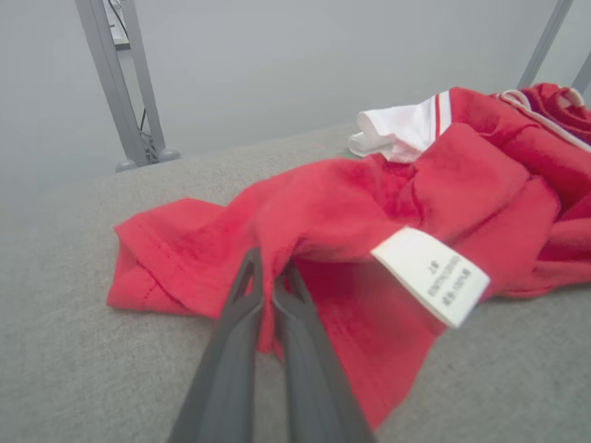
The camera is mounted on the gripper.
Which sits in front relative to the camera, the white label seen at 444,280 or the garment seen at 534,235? The white label is in front.
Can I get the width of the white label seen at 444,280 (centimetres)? I'd put it at 3.3 cm.
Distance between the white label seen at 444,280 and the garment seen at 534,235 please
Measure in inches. approx 3.3 in
